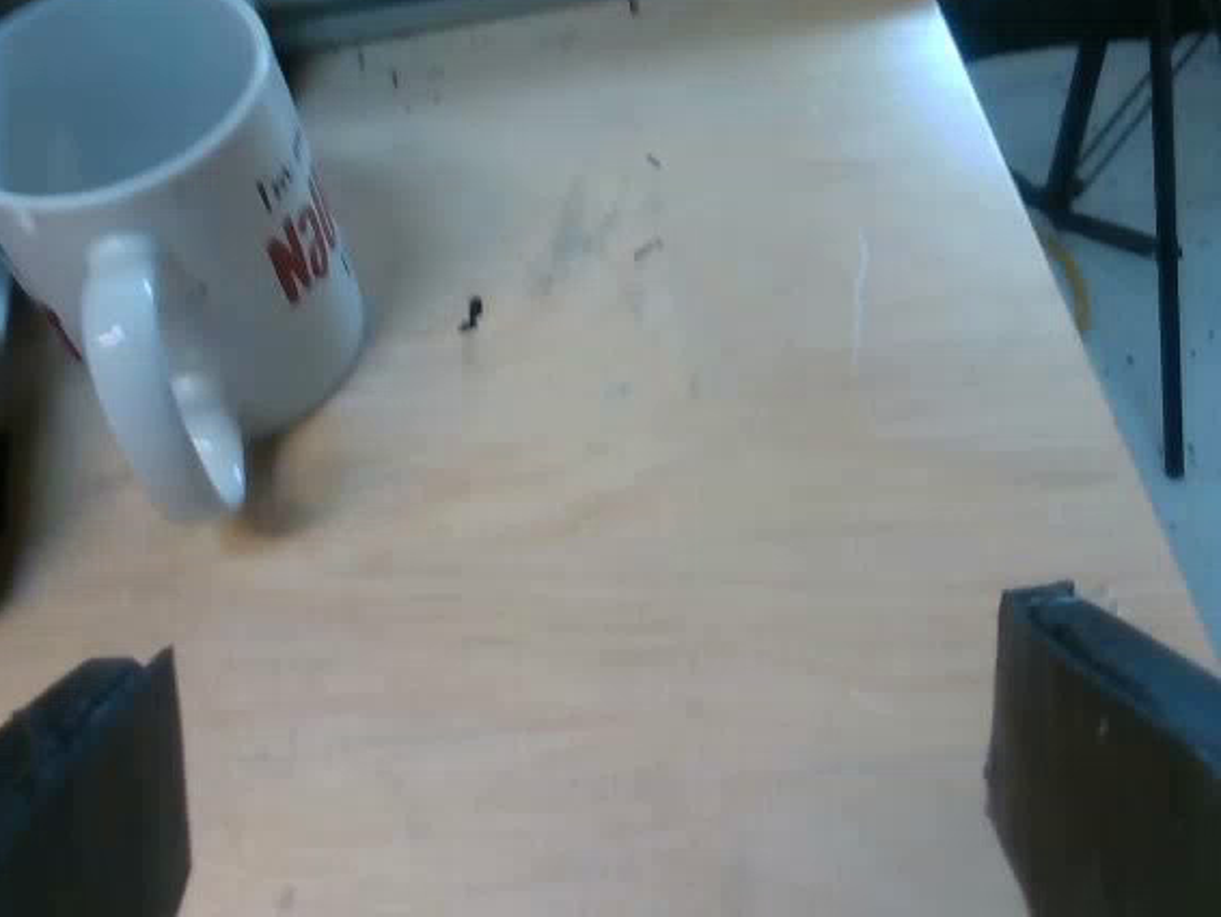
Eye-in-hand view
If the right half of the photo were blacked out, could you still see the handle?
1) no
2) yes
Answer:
2
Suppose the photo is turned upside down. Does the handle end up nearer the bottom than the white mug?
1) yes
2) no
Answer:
2
